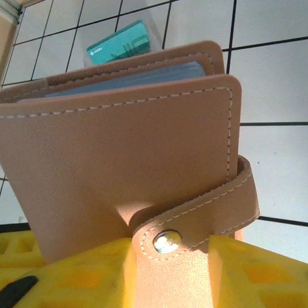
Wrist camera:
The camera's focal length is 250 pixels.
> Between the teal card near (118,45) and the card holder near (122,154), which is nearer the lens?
the card holder
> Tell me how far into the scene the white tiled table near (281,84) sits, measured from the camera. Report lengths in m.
about 0.272 metres
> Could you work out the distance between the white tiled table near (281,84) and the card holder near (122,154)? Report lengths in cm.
about 26.1 centimetres
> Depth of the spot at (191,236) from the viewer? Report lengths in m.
about 0.085 metres
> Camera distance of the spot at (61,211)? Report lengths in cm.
about 8.0 centimetres
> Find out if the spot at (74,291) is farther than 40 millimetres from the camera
yes
